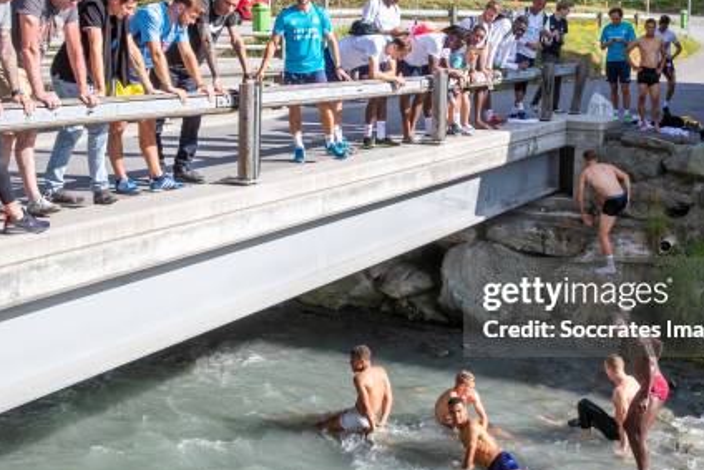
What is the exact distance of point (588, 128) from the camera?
14391 mm

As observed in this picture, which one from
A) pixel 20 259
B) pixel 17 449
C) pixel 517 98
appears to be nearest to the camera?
pixel 20 259

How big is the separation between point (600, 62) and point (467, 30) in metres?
12.0

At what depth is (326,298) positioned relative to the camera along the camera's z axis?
15605 mm

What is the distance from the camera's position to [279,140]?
12.0 metres

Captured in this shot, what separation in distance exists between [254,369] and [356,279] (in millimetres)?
3038

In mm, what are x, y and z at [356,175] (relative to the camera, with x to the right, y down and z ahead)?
(33, -471, 9615)

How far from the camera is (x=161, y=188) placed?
8.38 meters

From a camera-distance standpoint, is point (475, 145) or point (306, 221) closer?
point (306, 221)

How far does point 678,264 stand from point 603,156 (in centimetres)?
181

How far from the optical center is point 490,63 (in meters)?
12.9

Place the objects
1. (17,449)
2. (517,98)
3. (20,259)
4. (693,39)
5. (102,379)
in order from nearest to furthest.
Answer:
1. (20,259)
2. (17,449)
3. (102,379)
4. (517,98)
5. (693,39)

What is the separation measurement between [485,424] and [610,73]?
6648 mm

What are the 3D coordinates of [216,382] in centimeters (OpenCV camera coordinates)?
(-135, 147, 1224)

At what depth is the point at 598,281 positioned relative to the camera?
14051 mm

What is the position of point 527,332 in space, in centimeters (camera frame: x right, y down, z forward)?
(206, 115, 1437)

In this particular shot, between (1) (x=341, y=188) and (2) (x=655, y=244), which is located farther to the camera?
(2) (x=655, y=244)

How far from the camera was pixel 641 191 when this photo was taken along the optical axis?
47.1ft

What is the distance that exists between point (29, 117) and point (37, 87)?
48 centimetres

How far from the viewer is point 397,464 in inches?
410

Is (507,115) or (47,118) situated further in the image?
(507,115)

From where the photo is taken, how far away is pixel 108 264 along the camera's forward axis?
7.06 m

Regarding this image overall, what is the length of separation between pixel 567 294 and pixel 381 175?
5.03m
